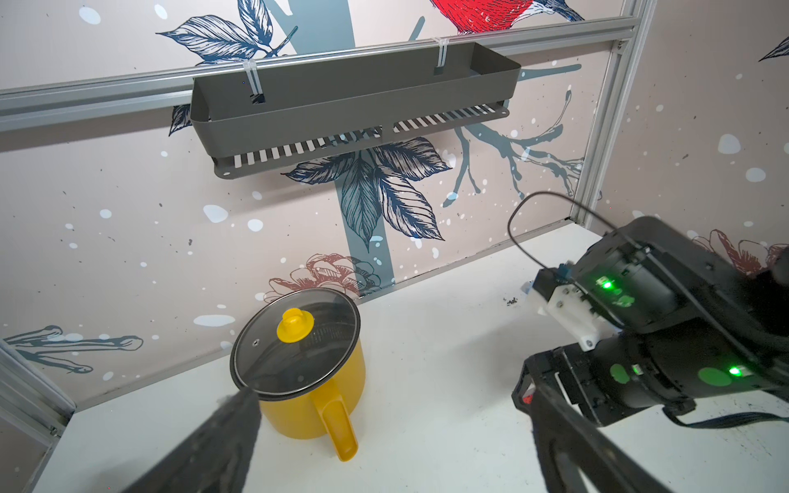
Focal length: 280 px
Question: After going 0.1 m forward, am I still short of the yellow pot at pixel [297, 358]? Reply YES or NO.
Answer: YES.

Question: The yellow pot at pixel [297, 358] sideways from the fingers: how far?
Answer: 0.118 m left.

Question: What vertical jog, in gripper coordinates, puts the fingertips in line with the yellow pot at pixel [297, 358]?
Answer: 0.189 m down.

